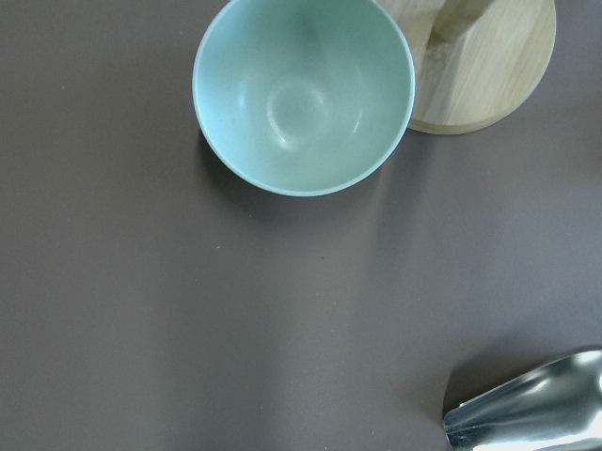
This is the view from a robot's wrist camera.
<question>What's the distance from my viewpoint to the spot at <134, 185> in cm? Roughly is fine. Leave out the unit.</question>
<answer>32</answer>
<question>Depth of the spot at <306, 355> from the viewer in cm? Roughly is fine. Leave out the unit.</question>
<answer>33</answer>
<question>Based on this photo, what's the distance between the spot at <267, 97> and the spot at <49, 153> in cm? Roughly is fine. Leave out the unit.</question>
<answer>17</answer>
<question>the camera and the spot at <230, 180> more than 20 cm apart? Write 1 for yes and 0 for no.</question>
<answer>1</answer>
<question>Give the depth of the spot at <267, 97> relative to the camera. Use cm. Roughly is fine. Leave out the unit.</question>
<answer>31</answer>
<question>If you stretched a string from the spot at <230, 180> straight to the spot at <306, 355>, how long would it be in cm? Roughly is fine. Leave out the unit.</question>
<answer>14</answer>
